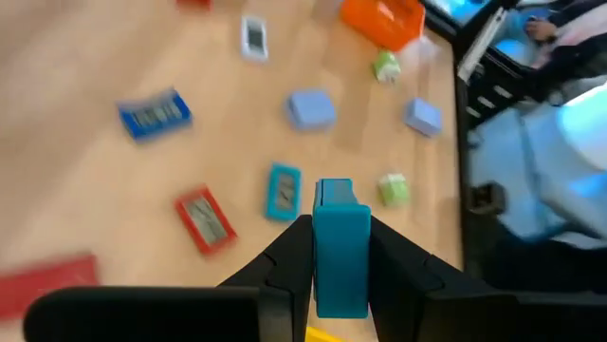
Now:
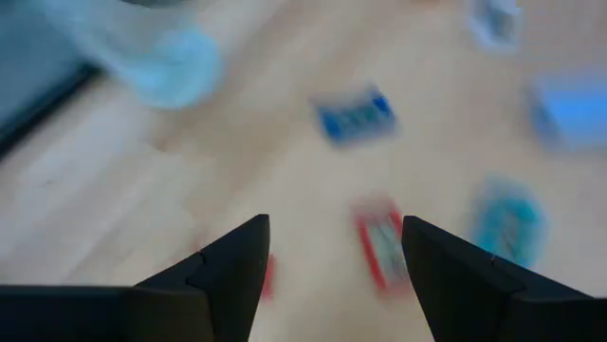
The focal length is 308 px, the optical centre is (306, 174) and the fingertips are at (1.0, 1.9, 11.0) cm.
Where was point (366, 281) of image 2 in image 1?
[190, 245]
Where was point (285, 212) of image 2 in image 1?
[100, 209]
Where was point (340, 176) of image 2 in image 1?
[152, 168]
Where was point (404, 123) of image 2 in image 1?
[200, 117]
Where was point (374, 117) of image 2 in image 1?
[173, 113]
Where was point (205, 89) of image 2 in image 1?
out of view
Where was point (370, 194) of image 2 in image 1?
[182, 180]
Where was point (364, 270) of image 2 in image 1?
[188, 238]
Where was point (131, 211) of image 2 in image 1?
out of view
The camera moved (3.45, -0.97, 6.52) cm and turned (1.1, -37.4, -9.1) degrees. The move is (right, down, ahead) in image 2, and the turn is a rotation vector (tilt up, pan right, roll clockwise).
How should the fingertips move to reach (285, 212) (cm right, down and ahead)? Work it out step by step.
Same point in image 1: (100, 209)
Lens distortion: small, but the parallax is too slight for a reliable depth
Depth: about 27.2 cm
Right of the camera = (x - centre x) * depth / focal length = (285 - 306) * 27.2 / 308 = -1.9 cm
Down from the camera = (y - centre y) * depth / focal length = (212 - 174) * 27.2 / 308 = 3.4 cm
Offset = (right, down, depth) - fingertips = (-1.9, 3.4, 27.2) - (1.0, 1.9, 11.0) = (-2.9, 1.5, 16.2) cm
Is that point where the fingertips would close? no
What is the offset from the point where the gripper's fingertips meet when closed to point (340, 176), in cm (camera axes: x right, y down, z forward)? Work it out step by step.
Same point in image 1: (152, 168)
Lens distortion: small, but the parallax is too slight for a reliable depth
Depth: about 28.2 cm
Right of the camera = (x - centre x) * depth / focal length = (340 - 306) * 28.2 / 308 = 3.1 cm
Down from the camera = (y - centre y) * depth / focal length = (176 - 174) * 28.2 / 308 = 0.2 cm
Offset = (right, down, depth) - fingertips = (3.1, 0.2, 28.2) - (1.0, 1.9, 11.0) = (2.1, -1.7, 17.2) cm
Is that point where the fingertips would close? no
